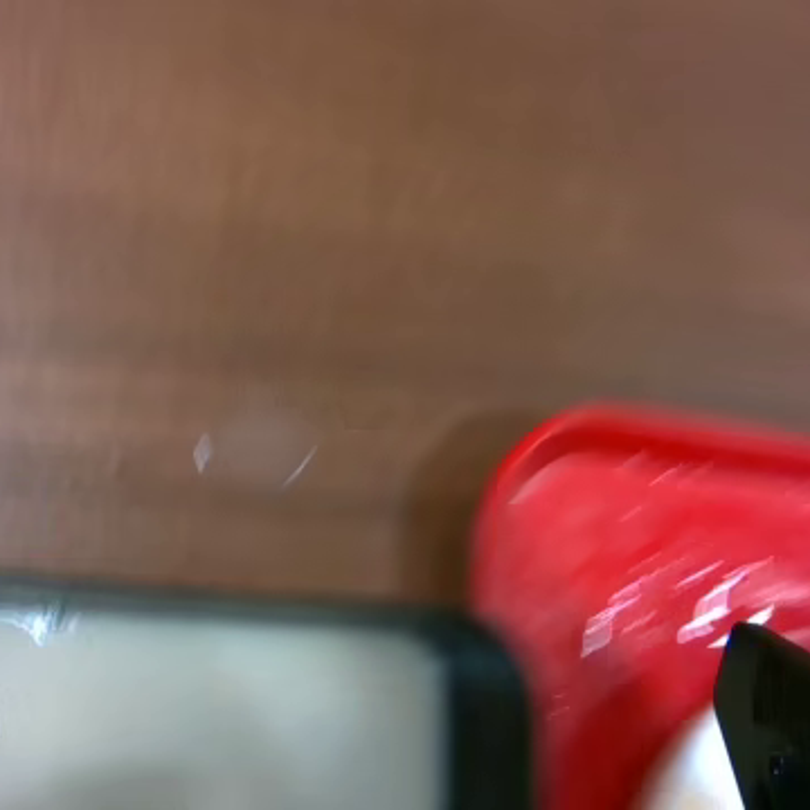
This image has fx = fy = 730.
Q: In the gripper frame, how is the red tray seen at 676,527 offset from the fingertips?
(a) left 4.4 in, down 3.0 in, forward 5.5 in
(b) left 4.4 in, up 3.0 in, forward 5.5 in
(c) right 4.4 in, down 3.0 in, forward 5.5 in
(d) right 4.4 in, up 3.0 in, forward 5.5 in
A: (c)
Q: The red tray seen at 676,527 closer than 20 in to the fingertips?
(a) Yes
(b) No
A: (a)
